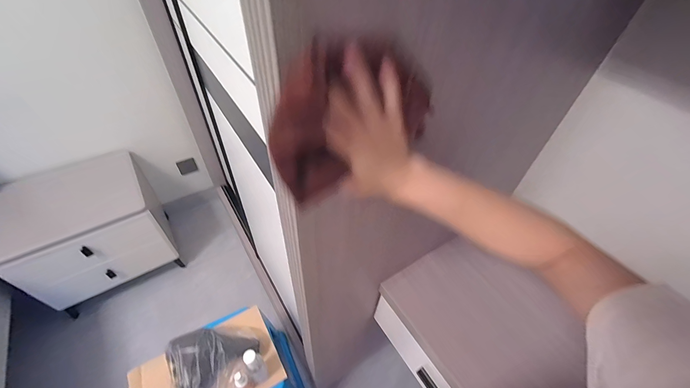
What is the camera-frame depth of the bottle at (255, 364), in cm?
73.6
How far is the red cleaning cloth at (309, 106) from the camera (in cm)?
24.5
